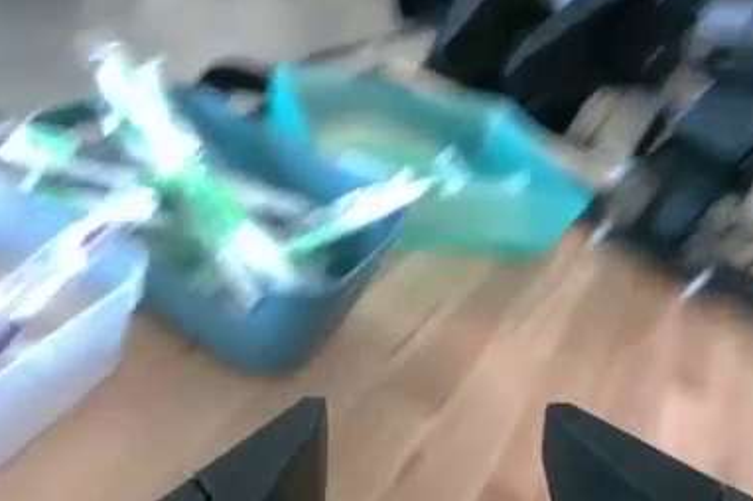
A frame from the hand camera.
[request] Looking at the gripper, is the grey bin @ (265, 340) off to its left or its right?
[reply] The grey bin @ (265, 340)? left.
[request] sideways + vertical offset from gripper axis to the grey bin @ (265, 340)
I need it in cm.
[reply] It's 7.0 centimetres to the left and 6.8 centimetres down in the gripper's frame.
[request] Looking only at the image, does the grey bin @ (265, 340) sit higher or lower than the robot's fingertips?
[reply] In the image, the grey bin @ (265, 340) appears higher than the robot's fingertips.
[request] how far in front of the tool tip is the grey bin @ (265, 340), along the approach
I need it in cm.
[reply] About 22.1 centimetres, forward only.
